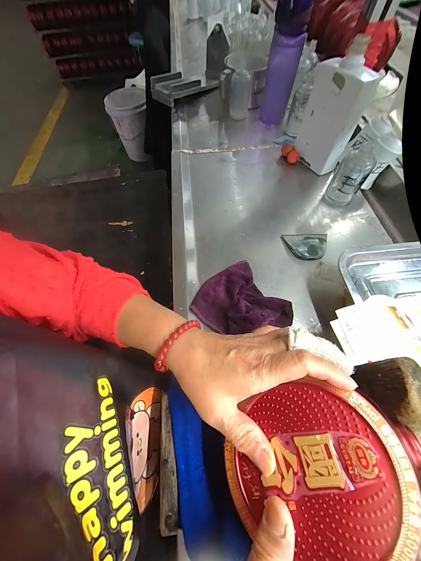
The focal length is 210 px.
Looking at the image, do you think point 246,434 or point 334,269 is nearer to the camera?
point 246,434

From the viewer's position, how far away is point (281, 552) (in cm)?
13.0

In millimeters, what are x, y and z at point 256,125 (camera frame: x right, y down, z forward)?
(135, -461, 628)

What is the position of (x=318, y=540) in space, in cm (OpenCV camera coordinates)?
(7.2, 17.4, 14.1)

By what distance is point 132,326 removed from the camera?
0.229m

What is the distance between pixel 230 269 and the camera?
367 millimetres

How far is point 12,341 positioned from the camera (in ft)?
0.516

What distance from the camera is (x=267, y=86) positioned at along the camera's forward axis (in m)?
0.596

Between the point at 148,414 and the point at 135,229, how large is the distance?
2.030ft

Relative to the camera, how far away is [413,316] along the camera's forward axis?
28.3 centimetres

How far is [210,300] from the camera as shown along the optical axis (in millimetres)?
341

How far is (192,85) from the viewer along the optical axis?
664 millimetres

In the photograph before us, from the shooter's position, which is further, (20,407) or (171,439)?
(171,439)

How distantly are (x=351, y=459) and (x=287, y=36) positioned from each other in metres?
0.784

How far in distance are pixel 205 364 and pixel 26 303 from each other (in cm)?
17.1

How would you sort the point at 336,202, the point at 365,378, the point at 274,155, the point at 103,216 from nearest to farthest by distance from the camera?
1. the point at 365,378
2. the point at 336,202
3. the point at 274,155
4. the point at 103,216

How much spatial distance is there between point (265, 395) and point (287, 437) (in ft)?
0.108

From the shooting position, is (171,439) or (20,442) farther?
(171,439)

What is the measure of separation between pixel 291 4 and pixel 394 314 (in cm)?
65.2

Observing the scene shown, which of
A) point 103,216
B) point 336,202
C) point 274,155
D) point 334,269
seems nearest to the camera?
point 334,269

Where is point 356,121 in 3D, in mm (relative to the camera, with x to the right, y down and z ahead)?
(289, -314, 419)

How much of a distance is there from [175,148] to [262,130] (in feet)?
0.895

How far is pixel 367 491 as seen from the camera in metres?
0.142
